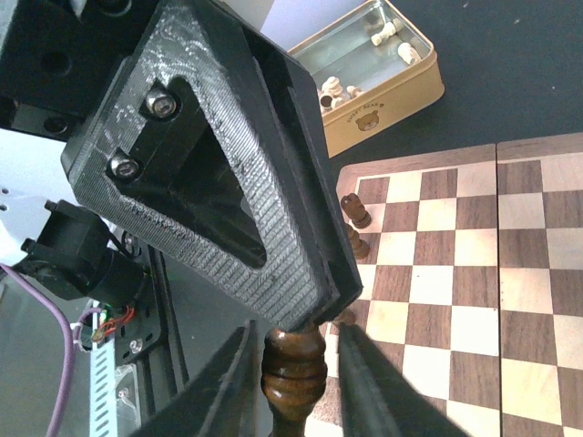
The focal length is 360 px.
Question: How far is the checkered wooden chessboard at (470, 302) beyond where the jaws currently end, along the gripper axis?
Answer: Something like 12.4 centimetres.

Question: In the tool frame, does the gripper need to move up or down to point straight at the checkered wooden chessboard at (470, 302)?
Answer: Move down.

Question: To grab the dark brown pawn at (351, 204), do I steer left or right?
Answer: The answer is right.

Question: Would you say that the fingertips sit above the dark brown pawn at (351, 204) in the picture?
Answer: No.

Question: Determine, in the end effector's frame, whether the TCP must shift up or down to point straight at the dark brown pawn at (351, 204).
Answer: It's down in the gripper's frame.

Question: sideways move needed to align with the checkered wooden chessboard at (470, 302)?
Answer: Around 12.0 centimetres right.

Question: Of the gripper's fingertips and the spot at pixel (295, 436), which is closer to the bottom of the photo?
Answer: The spot at pixel (295, 436) is closer to the bottom edge than the gripper's fingertips.

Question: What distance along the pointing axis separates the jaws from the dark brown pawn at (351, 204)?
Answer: About 20.2 centimetres.

